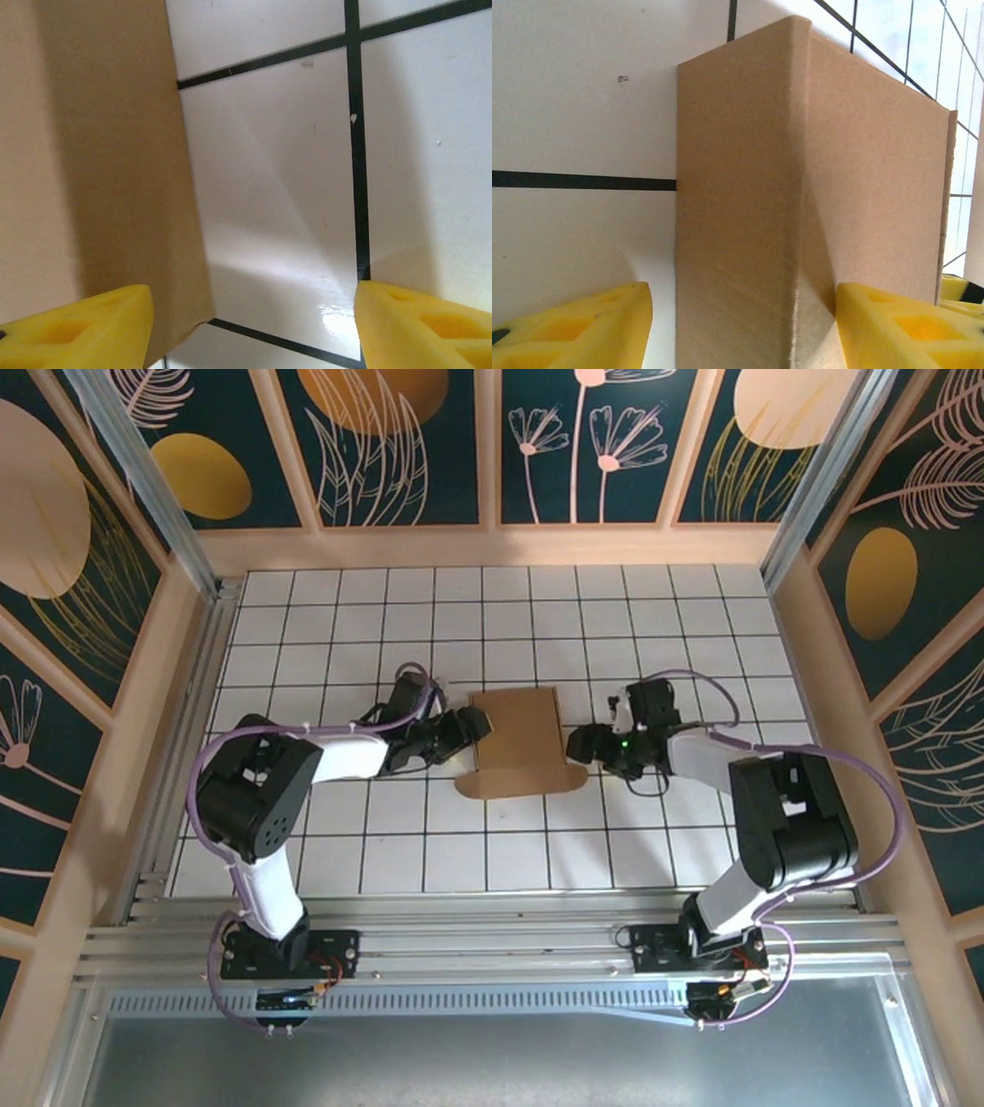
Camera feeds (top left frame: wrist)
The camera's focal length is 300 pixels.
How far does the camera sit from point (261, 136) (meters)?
0.105m
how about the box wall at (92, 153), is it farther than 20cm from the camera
no
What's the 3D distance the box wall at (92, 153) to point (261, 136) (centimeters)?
5.5cm
